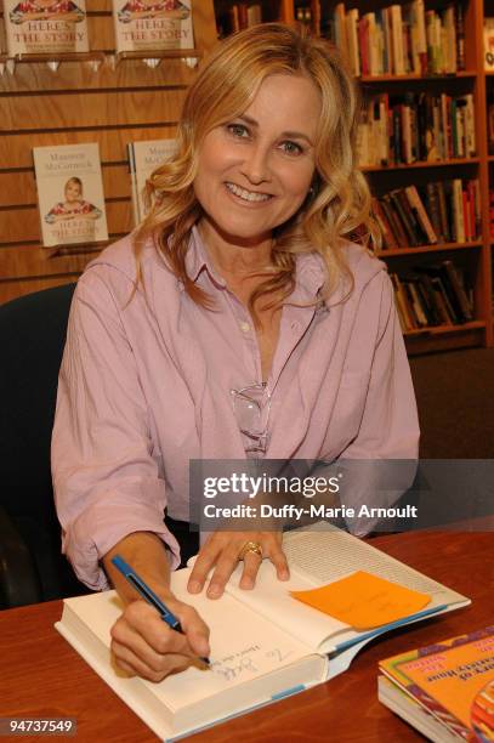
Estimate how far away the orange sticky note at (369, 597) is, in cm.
113.4
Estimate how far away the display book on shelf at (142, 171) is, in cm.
304.7
